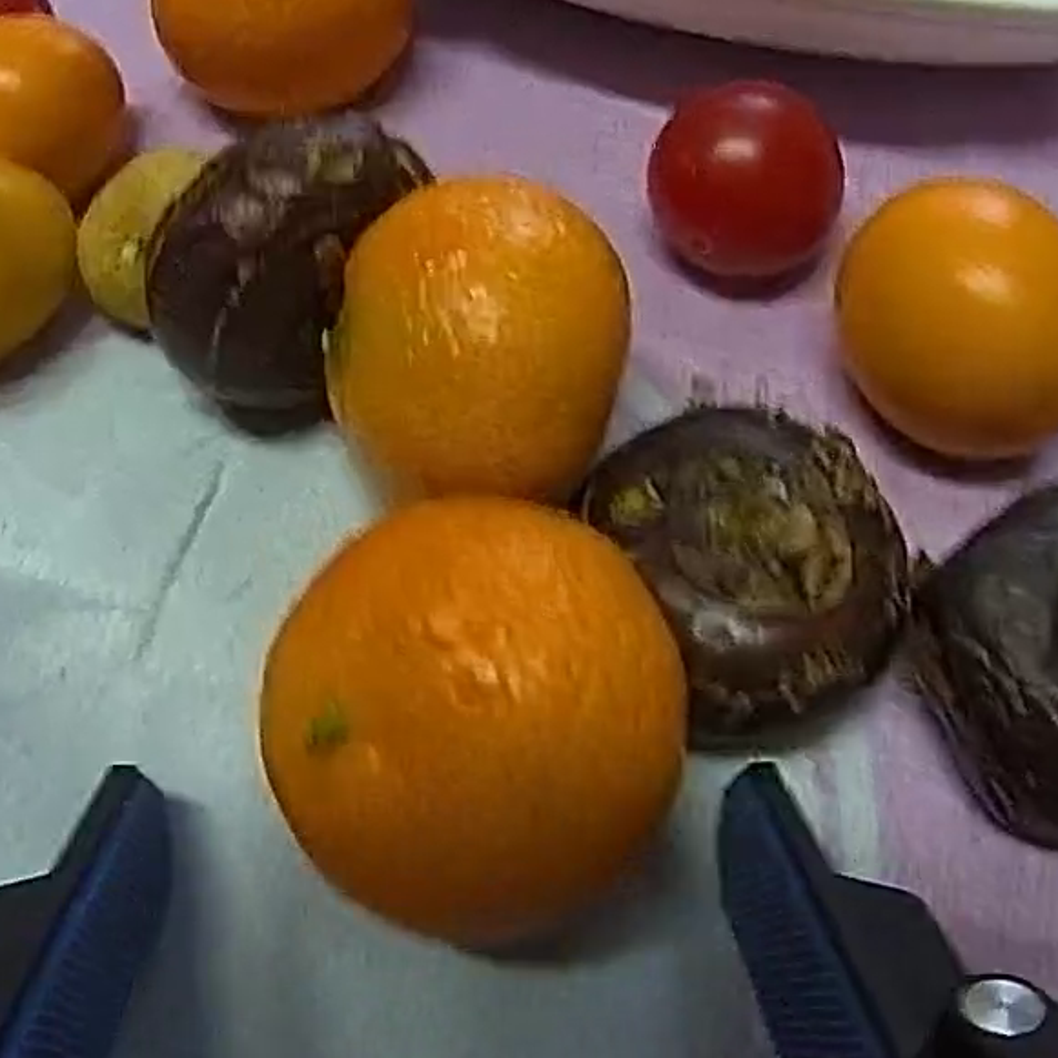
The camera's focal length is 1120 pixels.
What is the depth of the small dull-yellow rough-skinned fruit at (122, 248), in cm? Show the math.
Physical size ~ 2.6 cm
Opposite edges: (100, 311), (158, 148)
Apparent size = sqrt((158 - 100)**2 + (311 - 148)**2) = 173 px
Depth = focal length * physical size / apparent size = 1120 * 2.6 / 173 = 16.8 cm
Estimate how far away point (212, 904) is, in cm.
12.2
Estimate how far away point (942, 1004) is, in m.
0.075
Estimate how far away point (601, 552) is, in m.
0.105
